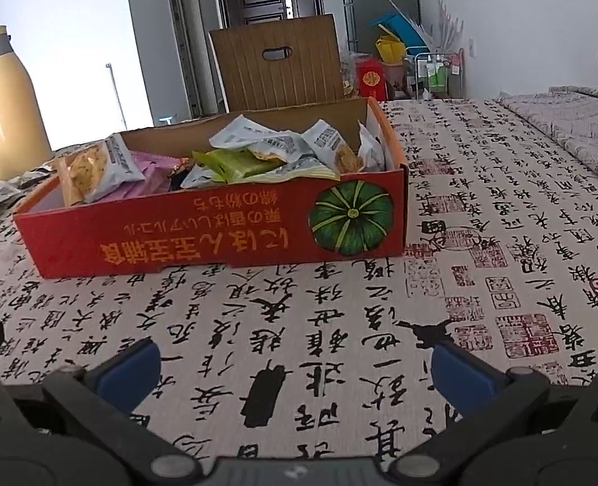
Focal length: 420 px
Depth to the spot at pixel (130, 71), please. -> ~260.2 cm.
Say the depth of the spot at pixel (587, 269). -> ~25.5 cm.
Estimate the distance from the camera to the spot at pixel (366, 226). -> ~29.0 cm.
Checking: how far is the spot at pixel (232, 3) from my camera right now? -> ~419.9 cm.
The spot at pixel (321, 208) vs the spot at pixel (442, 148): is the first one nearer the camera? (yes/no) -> Yes.
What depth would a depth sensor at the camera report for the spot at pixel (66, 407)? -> ~6.7 cm.
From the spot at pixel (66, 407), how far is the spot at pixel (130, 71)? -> ~304.9 cm.
